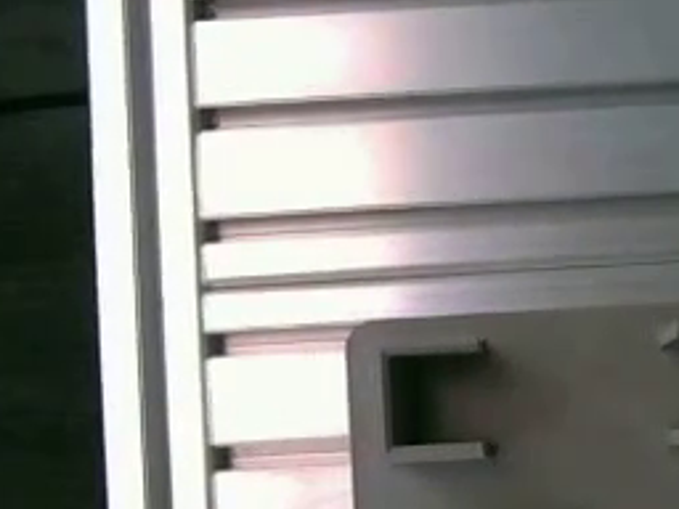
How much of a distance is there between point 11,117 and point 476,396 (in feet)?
3.56

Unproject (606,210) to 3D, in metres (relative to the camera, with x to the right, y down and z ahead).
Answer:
(0.093, -0.016, 0.364)

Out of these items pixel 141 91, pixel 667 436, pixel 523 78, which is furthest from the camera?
pixel 141 91

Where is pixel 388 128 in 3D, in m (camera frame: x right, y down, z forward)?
(0.018, -0.044, 0.381)

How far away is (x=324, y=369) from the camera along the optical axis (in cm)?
37.3

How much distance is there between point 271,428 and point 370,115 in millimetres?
116

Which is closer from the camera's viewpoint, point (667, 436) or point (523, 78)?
point (667, 436)

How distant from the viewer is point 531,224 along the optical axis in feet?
1.21

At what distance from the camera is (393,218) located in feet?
1.24

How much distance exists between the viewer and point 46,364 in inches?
50.53

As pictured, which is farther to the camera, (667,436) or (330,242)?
(330,242)

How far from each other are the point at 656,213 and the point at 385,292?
9.9 centimetres

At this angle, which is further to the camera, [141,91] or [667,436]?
[141,91]

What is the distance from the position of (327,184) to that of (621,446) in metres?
0.14

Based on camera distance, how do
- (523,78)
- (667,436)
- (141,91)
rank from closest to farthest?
(667,436)
(523,78)
(141,91)

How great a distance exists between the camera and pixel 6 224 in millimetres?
1320

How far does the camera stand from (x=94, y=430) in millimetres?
1258

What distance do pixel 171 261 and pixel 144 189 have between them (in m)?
0.03

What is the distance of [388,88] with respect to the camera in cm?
38.2

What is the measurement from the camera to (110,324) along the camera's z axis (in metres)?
0.39

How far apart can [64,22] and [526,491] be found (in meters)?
1.13

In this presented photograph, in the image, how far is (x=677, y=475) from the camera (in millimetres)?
340

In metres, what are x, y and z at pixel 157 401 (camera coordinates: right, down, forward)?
(-0.063, 0.052, 0.385)
